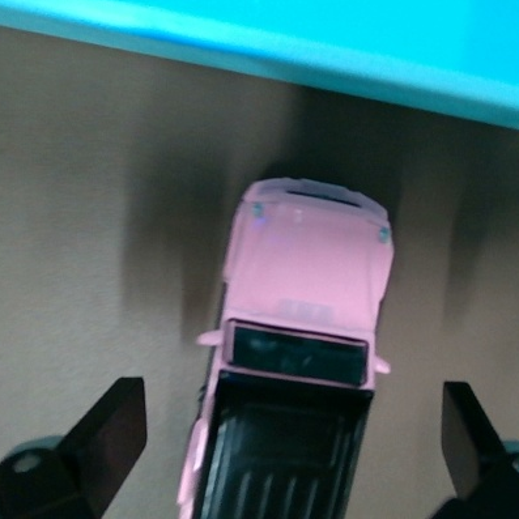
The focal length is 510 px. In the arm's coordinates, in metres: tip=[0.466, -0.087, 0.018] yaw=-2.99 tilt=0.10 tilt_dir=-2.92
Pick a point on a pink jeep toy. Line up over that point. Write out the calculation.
Pink jeep toy: pixel (296, 349)
Going straight down, the gripper lands at: (297, 391)
Offset right in the picture ≈ -0.001 m
Offset up in the picture ≈ 0.022 m
Picture right, in the arm's axes = (cos(yaw), sin(yaw)) = (cos(-2.99), sin(-2.99)) = (-0.989, -0.151)
Picture up, in the arm's axes = (-sin(yaw), cos(yaw)) = (0.151, -0.989)
Move = offset right * picture right + offset up * picture up = -0.001 * (-0.989, -0.151) + 0.022 * (0.151, -0.989) = (0.004, -0.022) m
New position = tip + move = (0.466, -0.087) + (0.004, -0.022) = (0.470, -0.109) m
Length of the move = sqrt(0.004^2 + (-0.022)^2) = 0.022 m
Lined up before moving (within 0.02 m)? 0.022 >= 0.02, so no
